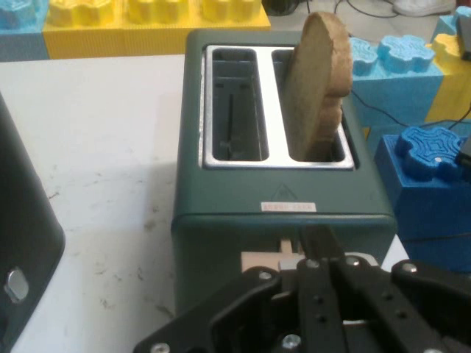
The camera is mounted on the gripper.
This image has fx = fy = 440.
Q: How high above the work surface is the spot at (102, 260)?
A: around 0 millimeters
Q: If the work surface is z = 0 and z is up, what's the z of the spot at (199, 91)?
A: around 158 millimeters
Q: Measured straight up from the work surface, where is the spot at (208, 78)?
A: around 159 millimeters
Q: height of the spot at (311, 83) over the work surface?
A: around 174 millimeters
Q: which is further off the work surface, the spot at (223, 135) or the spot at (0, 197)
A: the spot at (0, 197)
